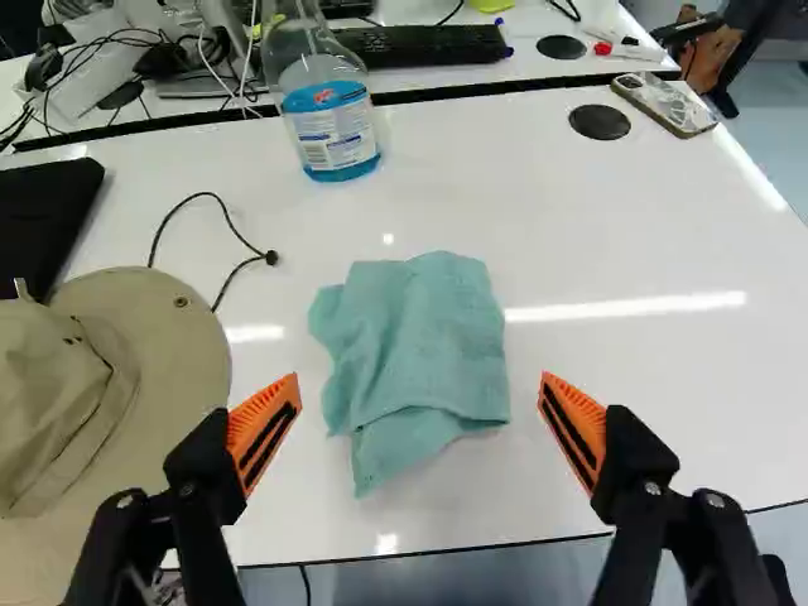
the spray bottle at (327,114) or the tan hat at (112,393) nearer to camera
The tan hat
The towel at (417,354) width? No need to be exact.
Approximately 169mm
